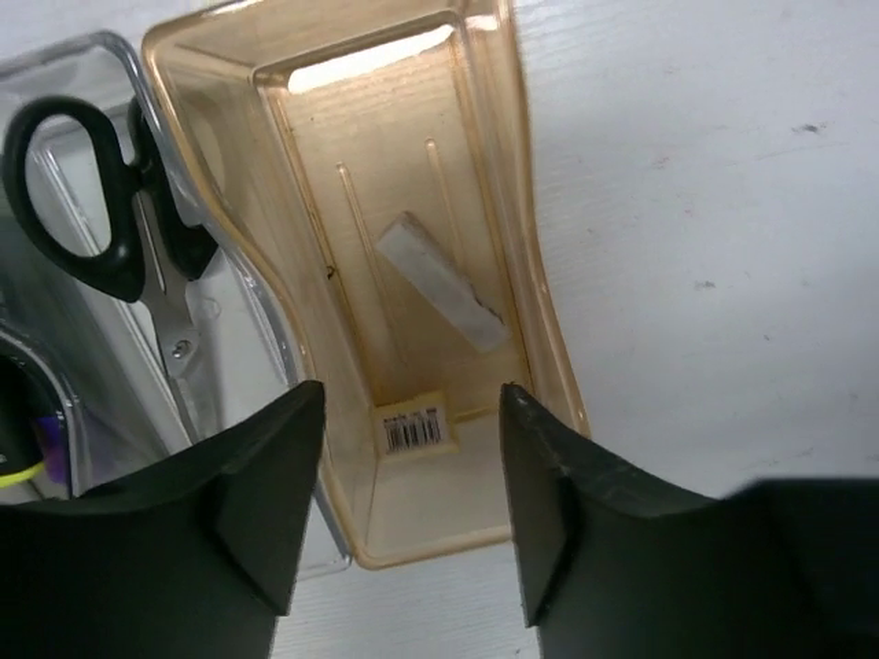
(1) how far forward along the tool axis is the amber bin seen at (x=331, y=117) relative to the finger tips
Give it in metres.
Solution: about 0.09 m
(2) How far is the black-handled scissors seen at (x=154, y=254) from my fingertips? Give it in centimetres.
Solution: about 9 cm
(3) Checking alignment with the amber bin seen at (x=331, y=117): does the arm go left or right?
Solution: left
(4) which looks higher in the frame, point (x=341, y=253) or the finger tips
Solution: point (x=341, y=253)
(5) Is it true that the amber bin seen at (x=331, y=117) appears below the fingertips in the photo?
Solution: no
